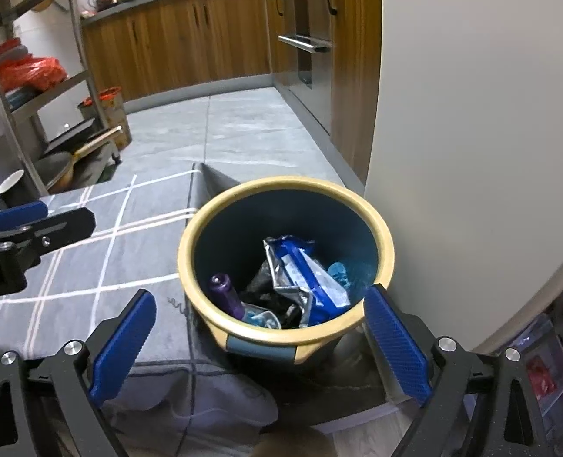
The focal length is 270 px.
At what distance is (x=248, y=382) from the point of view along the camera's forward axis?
29.7 centimetres

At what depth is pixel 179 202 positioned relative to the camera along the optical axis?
42.4 centimetres

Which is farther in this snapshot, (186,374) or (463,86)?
(186,374)

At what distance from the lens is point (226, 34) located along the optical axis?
4.363 ft

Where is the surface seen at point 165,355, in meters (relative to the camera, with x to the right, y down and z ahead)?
(-0.121, 0.137, 0.243)

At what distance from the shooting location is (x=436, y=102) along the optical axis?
20.4 centimetres

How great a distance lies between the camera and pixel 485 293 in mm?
184

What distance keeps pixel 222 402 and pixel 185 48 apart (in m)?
1.80

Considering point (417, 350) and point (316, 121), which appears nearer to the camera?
point (417, 350)

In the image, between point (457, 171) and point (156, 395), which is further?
point (156, 395)

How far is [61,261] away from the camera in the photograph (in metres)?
0.34

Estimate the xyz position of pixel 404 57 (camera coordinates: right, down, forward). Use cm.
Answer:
(13.8, -18.1, 22.3)

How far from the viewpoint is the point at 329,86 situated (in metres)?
0.72

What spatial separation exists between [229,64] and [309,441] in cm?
185.8

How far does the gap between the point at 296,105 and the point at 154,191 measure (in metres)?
0.94

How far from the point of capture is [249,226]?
0.42 metres

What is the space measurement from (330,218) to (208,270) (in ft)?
0.64
